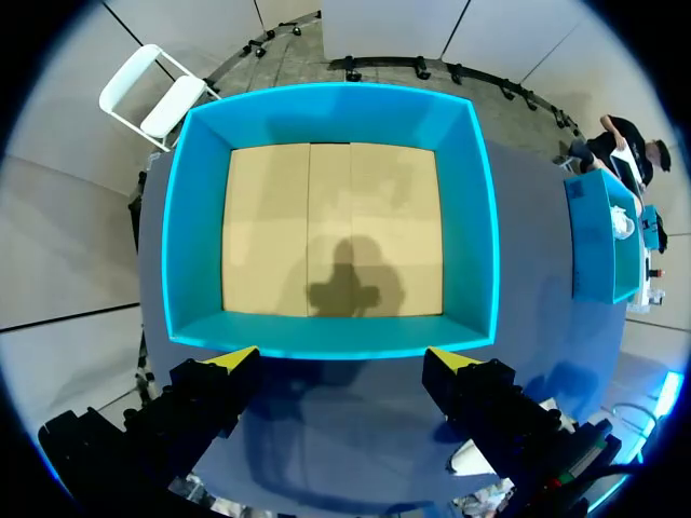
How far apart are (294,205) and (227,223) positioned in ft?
0.384

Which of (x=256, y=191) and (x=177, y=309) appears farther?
(x=256, y=191)

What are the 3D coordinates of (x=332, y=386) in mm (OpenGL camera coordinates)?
(-19, -204, -342)

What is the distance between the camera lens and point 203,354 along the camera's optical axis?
0.340m

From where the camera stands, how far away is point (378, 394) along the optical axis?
0.343 metres

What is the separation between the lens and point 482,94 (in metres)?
1.143

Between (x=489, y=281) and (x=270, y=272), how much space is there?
29.8 centimetres

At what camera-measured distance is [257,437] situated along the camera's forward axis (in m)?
0.341

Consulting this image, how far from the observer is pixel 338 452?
34.2cm

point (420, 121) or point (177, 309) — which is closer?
point (177, 309)

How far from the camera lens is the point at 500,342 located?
13.60 inches

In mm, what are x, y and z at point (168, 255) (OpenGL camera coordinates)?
(-200, 11, -207)

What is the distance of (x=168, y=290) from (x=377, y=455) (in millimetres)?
472

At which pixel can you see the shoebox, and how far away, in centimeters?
[324, 113], 26.0 centimeters

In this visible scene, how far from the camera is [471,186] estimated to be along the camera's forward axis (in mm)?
239

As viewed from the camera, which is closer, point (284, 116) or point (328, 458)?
point (284, 116)

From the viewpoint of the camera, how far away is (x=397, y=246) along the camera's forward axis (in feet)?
1.114

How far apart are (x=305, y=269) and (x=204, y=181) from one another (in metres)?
0.203
